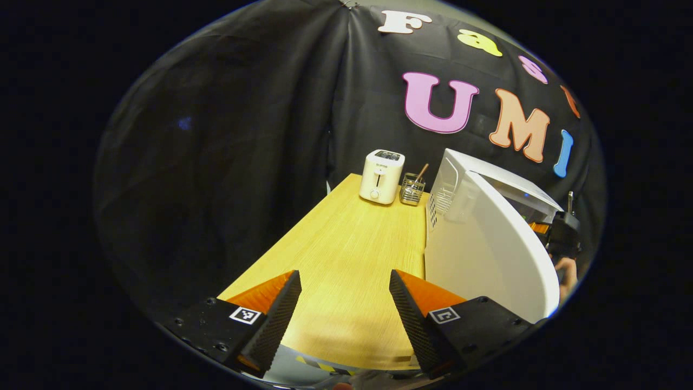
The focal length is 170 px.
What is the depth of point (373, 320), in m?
0.21
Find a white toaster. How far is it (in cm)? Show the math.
Pixel: (383, 164)
Edge pixels: (363, 172), (399, 180)
Apparent span = √((399 − 363)² + (180 − 172)²) = 37 px
True span ≈ 11.9 cm
Distance from the camera = focal length × true span / apparent span = 170 × 11.9 / 37 = 54.7 cm
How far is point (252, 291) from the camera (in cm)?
8.9
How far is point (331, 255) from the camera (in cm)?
34.4
